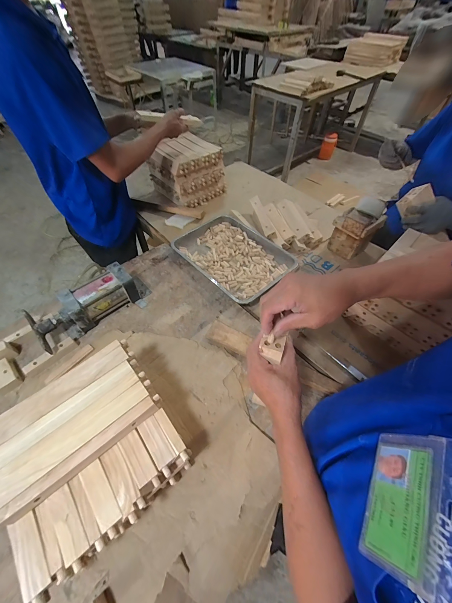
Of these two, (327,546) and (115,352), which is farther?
(115,352)

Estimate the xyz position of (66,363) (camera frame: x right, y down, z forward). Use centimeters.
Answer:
(-41.3, 16.1, 62.3)

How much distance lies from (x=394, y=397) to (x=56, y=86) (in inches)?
33.69

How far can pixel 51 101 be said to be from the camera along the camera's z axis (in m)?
0.542

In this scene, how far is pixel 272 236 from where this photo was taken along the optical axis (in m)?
0.912

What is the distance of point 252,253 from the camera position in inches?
35.46

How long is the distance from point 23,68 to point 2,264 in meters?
1.911

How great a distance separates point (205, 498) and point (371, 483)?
1.188ft

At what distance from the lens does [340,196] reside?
2450mm

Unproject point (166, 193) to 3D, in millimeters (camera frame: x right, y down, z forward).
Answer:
(-280, -504, 1131)

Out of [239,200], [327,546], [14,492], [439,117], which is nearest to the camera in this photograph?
[327,546]

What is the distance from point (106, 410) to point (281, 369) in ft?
1.026

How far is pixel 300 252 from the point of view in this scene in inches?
36.14

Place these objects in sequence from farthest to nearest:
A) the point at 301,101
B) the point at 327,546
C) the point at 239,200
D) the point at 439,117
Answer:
the point at 301,101 > the point at 239,200 > the point at 439,117 > the point at 327,546

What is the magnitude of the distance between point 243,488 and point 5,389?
0.598m

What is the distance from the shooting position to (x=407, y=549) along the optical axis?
0.572 ft

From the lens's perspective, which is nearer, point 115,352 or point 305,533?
point 305,533

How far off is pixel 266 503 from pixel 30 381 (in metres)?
0.604

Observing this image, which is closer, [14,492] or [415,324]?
[14,492]

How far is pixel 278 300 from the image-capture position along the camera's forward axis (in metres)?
0.335

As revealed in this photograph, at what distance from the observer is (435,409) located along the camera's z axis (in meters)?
0.221

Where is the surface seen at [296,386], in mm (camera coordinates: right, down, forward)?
(115, 139, 394)

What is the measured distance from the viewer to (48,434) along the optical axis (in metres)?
0.397
